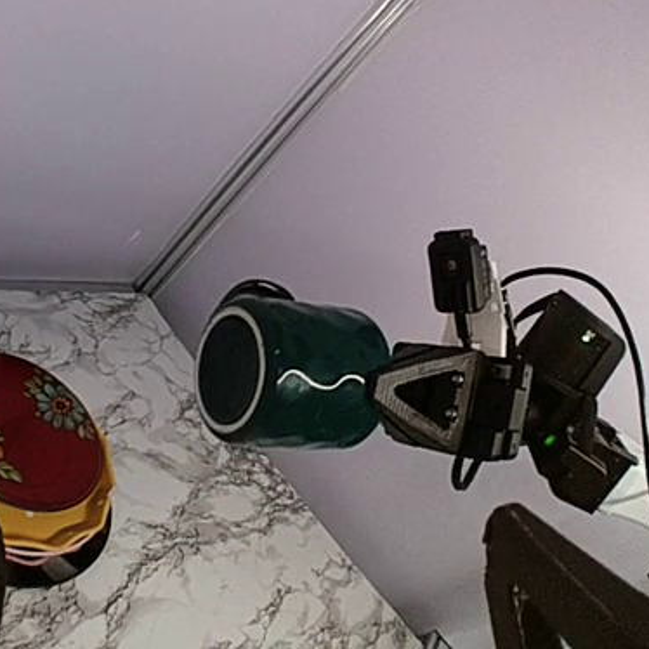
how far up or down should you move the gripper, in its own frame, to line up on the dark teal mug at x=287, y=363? Down 78 millimetres.
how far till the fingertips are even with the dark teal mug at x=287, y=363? 166 millimetres.
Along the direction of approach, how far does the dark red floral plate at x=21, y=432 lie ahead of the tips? 297 millimetres.
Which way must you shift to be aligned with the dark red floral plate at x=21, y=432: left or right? Left.
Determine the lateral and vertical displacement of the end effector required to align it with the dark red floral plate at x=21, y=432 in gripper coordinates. Left 190 millimetres, then down 253 millimetres.
